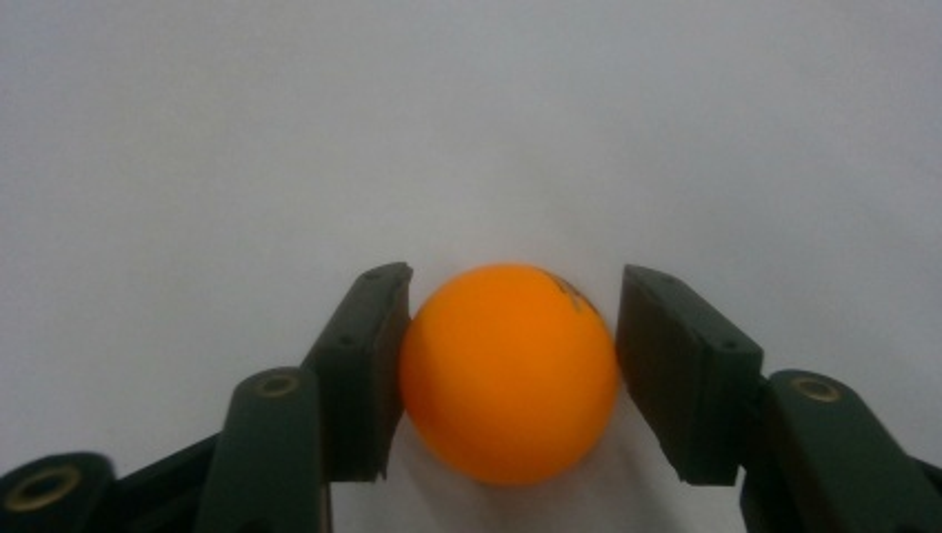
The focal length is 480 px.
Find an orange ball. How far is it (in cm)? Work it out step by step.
Pixel: (505, 376)
Endpoints: (409, 325), (606, 423)
Apparent span = √((606 − 409)² + (423 − 325)²) = 220 px
Real span ≈ 3.7 cm
Depth = focal length × real span / apparent span = 480 × 3.7 / 220 = 8.1 cm
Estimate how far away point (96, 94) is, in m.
0.151
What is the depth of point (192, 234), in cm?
13.1
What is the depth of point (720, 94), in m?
0.144
